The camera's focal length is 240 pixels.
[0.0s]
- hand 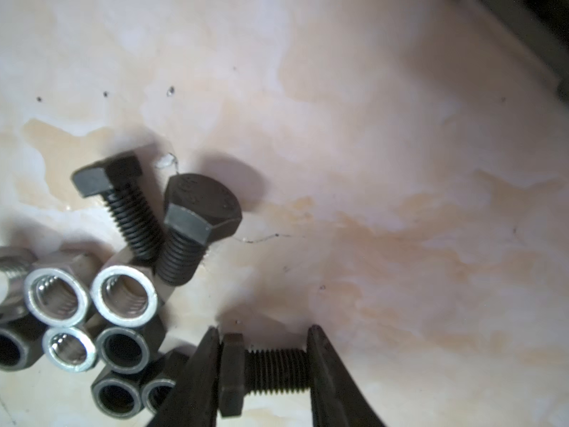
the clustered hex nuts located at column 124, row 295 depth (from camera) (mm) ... 85
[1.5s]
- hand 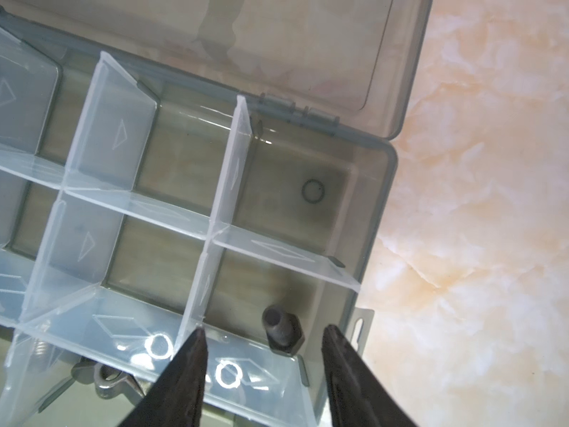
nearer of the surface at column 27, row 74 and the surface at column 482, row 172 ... surface at column 27, row 74
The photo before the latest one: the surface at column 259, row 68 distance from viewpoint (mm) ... 72
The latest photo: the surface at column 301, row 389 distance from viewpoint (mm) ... 136
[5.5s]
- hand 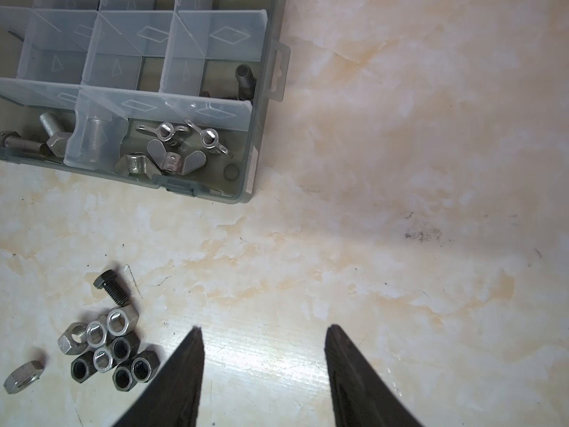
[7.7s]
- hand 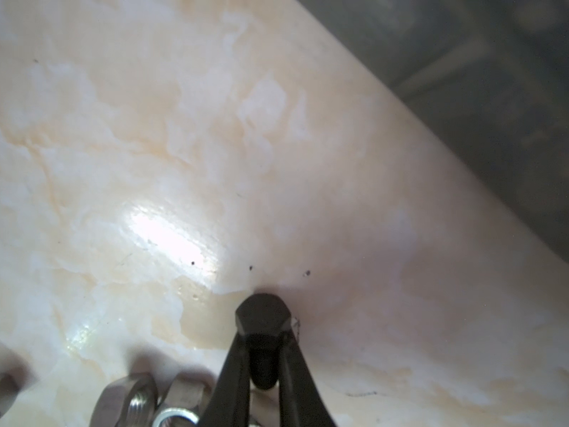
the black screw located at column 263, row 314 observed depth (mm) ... 89
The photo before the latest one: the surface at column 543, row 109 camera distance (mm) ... 199
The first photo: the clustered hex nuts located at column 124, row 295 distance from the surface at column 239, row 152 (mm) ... 65
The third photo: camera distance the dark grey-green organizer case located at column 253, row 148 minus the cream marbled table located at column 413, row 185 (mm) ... -30
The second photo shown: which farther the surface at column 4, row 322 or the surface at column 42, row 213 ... surface at column 42, row 213
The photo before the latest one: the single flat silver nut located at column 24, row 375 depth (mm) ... 215
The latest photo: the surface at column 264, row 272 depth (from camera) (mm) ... 94
